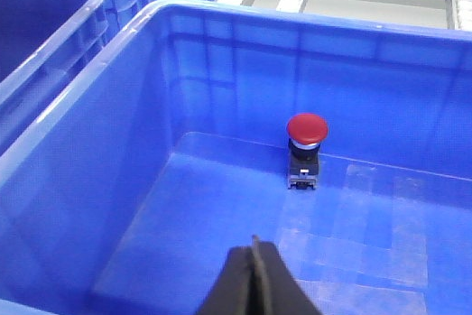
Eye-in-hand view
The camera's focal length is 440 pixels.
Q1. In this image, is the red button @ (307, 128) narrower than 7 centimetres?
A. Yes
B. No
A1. A

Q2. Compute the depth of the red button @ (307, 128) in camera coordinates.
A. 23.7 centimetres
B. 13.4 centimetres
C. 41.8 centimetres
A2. C

